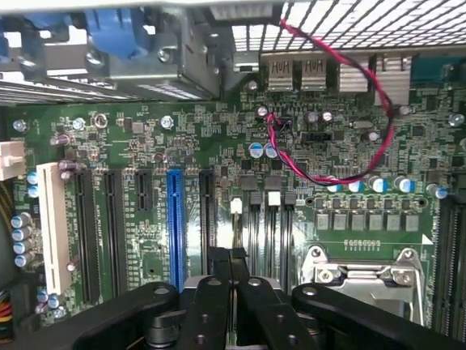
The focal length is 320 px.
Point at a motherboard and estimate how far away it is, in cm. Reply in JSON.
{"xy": [165, 181], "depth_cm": 20.6}
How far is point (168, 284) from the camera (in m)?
0.103
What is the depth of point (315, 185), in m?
0.197
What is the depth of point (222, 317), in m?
0.083
